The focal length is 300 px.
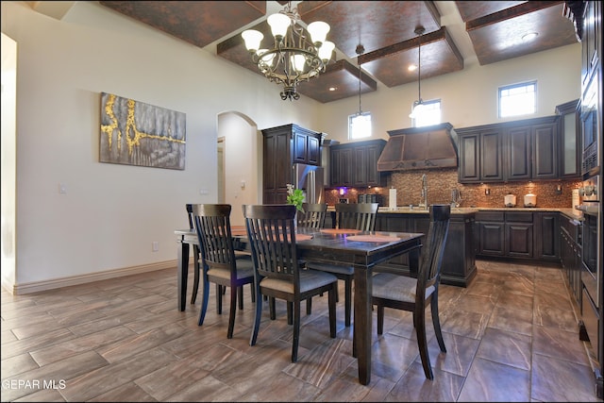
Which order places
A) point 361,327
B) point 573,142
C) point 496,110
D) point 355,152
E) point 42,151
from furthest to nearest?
point 355,152 → point 496,110 → point 573,142 → point 42,151 → point 361,327

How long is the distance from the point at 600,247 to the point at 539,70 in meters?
4.71

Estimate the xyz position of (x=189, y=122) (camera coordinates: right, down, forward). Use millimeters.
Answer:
(-1715, -1205, 4629)

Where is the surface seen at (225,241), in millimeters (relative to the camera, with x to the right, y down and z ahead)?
(-570, 294, 2258)

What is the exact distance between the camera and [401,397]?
59.0 inches

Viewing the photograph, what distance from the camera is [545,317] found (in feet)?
8.19

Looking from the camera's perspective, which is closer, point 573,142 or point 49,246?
point 49,246

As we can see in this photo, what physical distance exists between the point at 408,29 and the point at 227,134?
4960mm

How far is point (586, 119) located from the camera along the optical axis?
2.18 m

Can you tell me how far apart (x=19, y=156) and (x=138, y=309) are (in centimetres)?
198

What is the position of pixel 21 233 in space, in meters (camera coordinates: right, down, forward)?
(-2.84, 0.33, 3.08)

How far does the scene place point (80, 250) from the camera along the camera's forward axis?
350 centimetres

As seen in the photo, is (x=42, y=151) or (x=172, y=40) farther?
(x=172, y=40)

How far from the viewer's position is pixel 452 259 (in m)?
3.44

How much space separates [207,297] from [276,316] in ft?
1.98

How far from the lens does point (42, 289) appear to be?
319 cm

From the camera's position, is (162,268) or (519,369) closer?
(519,369)

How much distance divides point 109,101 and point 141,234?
1708 mm

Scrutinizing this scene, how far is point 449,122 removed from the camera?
572cm

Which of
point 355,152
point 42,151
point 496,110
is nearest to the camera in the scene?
point 42,151

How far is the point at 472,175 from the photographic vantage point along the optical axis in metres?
5.20

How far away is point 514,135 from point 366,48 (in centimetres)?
301

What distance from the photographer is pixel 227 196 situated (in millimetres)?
6598
